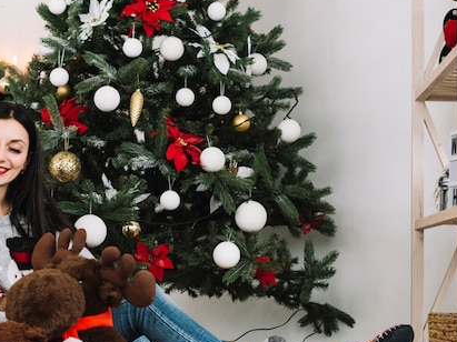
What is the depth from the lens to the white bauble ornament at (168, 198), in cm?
279.3
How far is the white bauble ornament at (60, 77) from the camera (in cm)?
285.7
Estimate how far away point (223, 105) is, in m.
2.875
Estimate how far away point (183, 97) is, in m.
2.848
